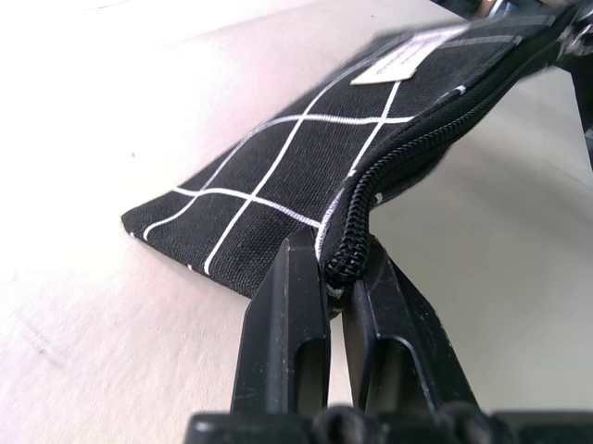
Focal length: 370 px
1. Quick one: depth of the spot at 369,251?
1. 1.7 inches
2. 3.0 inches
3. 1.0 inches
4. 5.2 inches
2
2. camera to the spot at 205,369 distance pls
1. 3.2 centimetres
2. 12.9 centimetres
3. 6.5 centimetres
2
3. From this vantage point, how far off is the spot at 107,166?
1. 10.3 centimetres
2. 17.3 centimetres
2
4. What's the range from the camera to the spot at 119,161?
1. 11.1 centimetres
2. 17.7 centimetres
2
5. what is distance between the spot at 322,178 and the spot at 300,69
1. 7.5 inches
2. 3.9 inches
1
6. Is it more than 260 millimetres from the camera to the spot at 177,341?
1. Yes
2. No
2
